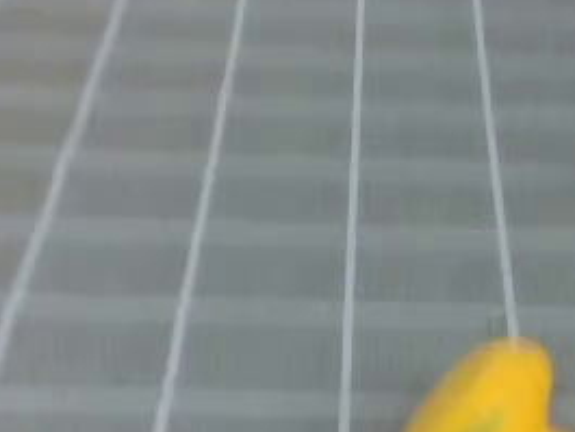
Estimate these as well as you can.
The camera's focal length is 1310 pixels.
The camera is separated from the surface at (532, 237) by 424 mm.
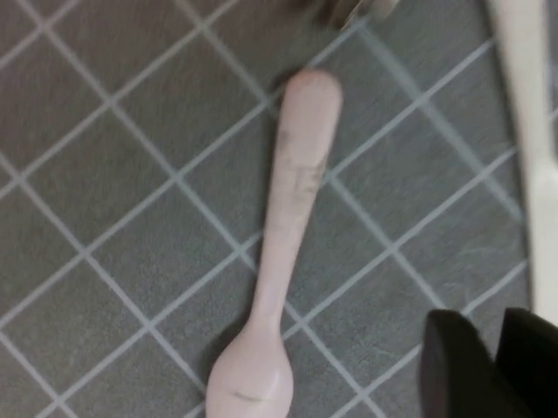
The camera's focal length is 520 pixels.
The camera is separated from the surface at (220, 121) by 241 mm.
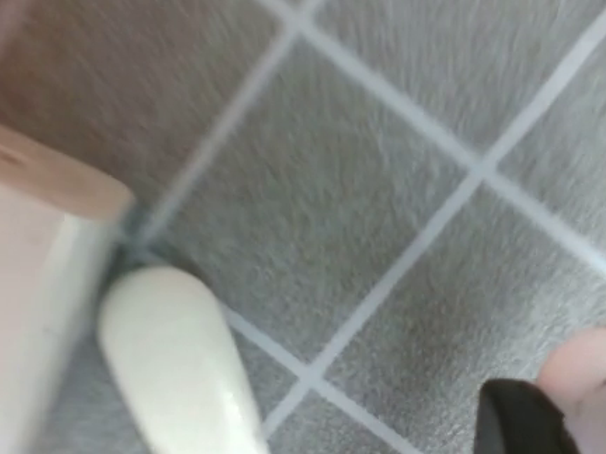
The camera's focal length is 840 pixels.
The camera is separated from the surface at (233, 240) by 158 mm.
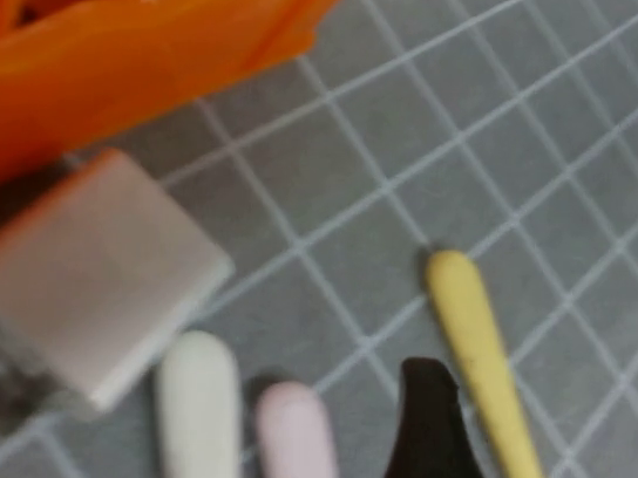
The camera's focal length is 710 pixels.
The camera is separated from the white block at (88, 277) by 166 mm.
